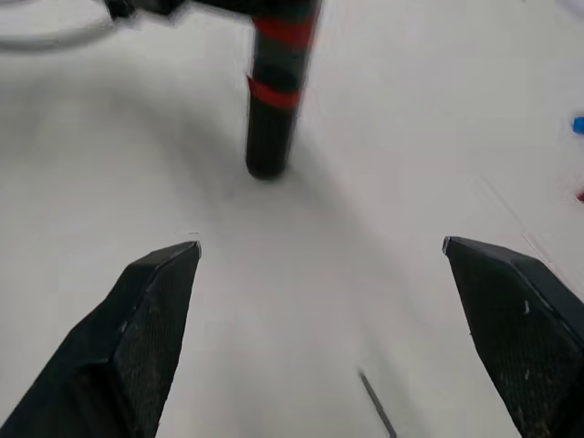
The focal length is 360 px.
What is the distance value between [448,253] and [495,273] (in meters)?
0.023

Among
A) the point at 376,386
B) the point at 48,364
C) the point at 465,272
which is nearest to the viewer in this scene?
the point at 48,364

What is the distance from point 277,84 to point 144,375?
185mm

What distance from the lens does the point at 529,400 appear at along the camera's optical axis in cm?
6.7

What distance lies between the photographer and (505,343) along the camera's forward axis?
7.4 centimetres

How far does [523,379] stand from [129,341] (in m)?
0.074

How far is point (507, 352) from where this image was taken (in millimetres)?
73

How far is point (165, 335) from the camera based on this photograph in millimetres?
76

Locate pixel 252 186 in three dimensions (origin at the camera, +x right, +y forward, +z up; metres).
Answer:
(-0.026, 0.272, 0.024)

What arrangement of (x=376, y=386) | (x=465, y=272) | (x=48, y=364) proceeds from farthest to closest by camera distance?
(x=376, y=386), (x=465, y=272), (x=48, y=364)

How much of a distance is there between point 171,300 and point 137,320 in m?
0.016

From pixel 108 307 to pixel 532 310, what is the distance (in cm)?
7.8

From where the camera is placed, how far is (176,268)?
0.084m

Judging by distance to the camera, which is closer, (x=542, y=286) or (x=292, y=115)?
(x=542, y=286)

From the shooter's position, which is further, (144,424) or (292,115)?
(292,115)

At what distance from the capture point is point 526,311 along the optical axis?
6.8 cm

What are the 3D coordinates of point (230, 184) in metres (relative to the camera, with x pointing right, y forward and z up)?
(-0.043, 0.270, 0.025)

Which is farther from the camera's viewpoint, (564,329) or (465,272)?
(465,272)

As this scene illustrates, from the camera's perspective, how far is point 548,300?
0.211 feet

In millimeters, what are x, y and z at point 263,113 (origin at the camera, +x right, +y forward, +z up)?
(-16, 232, 68)

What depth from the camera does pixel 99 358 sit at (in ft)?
0.183

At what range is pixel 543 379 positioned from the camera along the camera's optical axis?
64 millimetres

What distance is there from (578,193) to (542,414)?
14.42 inches
